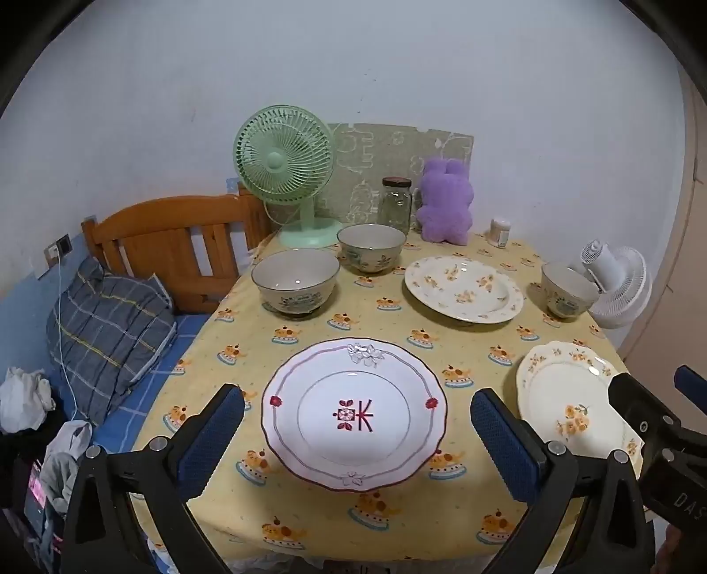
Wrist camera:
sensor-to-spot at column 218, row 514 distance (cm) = 16.6
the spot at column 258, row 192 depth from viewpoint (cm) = 50.6
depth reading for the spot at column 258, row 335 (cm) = 36.4
